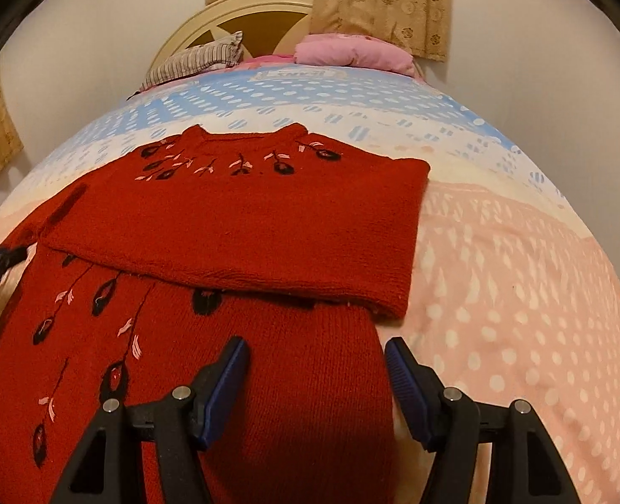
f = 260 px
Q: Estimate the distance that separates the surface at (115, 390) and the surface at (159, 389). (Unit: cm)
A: 3.0 centimeters.
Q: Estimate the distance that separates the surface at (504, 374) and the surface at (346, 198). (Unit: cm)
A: 15.3 centimeters.
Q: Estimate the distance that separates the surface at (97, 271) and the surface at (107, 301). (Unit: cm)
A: 3.9 centimeters.
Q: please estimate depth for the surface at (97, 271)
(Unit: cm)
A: 14.7 centimeters.
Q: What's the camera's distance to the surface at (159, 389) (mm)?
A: 93 millimeters.
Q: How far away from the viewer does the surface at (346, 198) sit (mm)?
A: 183 millimeters.
